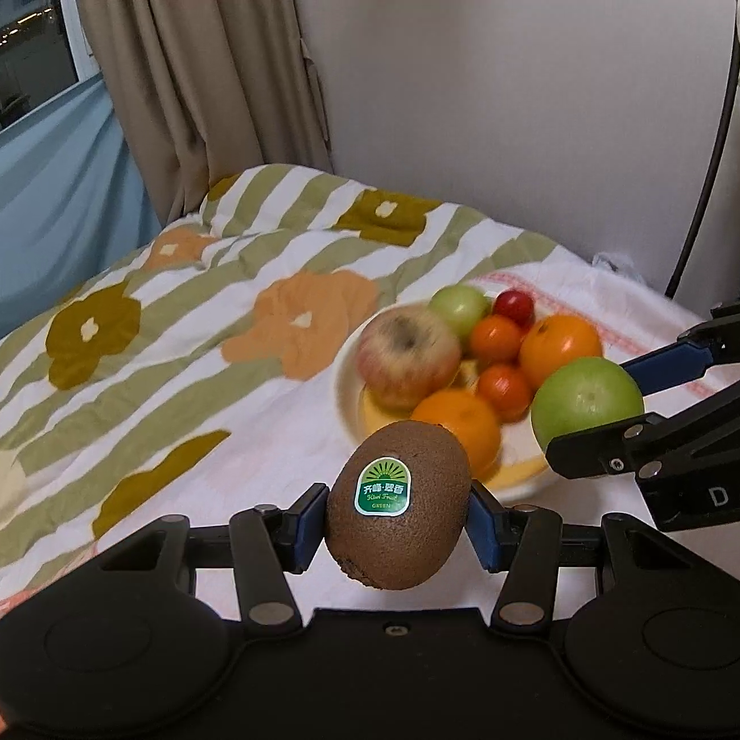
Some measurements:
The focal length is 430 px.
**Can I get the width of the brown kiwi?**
~46 millimetres

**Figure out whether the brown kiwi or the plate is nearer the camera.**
the brown kiwi

